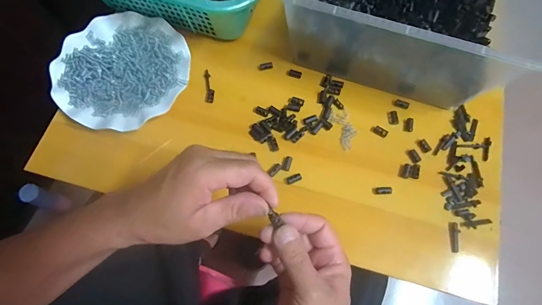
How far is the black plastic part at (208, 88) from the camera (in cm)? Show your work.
Endpoints: (208, 70), (209, 103)
Actual span: about 4.8 cm
Apparent span = sqrt((209 - 208)^2 + (103 - 70)^2) = 33 px
Focal length: about 330 px
Distance = focal length * actual span / apparent span = 330 * 4.8 / 33 = 48.0 cm
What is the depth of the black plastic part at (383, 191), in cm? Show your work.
Endpoints: (373, 191), (392, 190)
Actual span: about 2.4 cm
Apparent span = sqrt((392 - 373)^2 + (191 - 190)^2) = 19 px
Distance = focal length * actual span / apparent span = 330 * 2.4 / 19 = 41.7 cm
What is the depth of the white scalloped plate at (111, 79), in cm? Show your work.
Endpoints: (49, 71), (190, 71)
Actual span: about 19.5 cm
Apparent span = 190 - 49 = 141 px
Distance = focal length * actual span / apparent span = 330 * 19.5 / 141 = 45.6 cm
